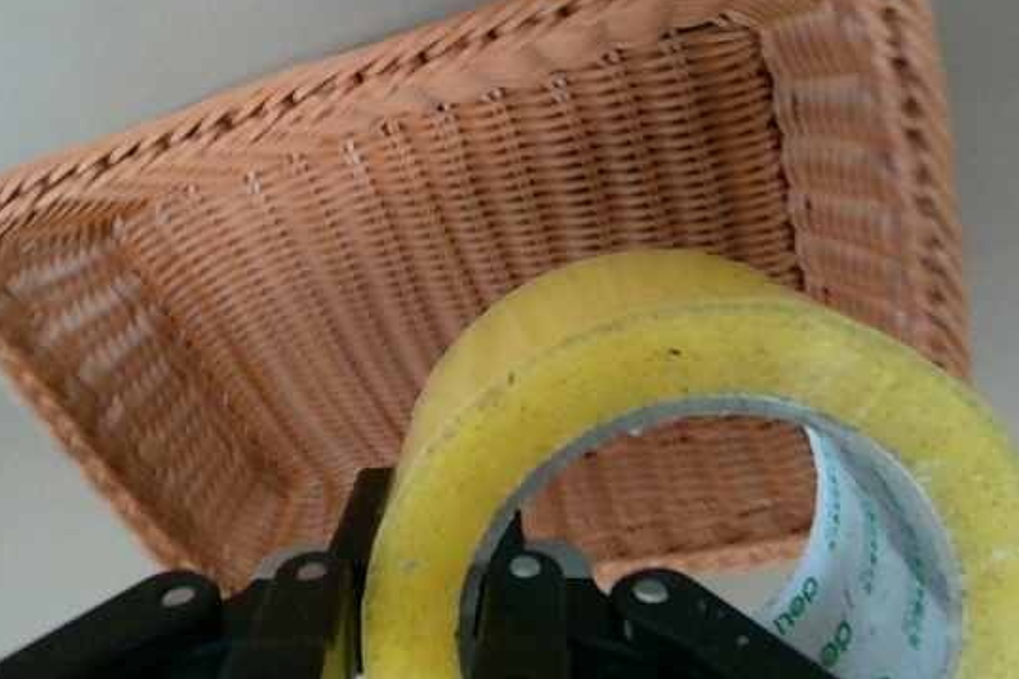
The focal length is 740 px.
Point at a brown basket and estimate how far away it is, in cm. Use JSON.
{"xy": [219, 291], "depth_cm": 33.0}
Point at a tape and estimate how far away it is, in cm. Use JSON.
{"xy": [928, 571], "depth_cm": 11.8}
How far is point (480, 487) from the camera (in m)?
0.11
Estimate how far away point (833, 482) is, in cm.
15.6
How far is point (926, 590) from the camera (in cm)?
12.0
